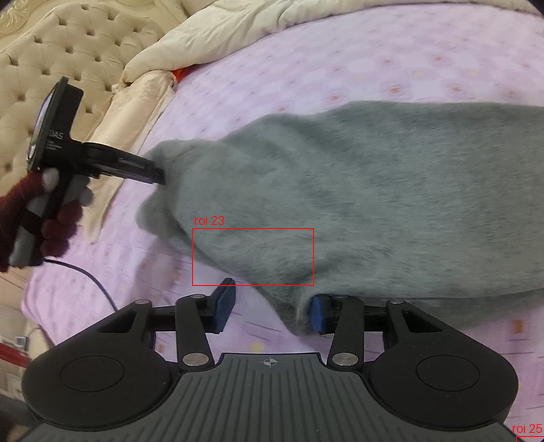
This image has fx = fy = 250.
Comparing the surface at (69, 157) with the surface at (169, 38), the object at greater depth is the surface at (169, 38).
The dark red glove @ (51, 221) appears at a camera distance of eight inches.
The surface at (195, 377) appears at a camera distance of two inches.
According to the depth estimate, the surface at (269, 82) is fifteen inches from the camera.
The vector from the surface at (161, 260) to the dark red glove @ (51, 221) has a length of five inches.
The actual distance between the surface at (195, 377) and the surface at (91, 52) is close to forty-six inches.
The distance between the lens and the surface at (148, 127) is twenty-three inches.
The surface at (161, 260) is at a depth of ten inches.
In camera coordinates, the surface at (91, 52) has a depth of twenty-five inches.
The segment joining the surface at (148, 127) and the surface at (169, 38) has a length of fifteen inches.
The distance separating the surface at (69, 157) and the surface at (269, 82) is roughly thirteen inches.
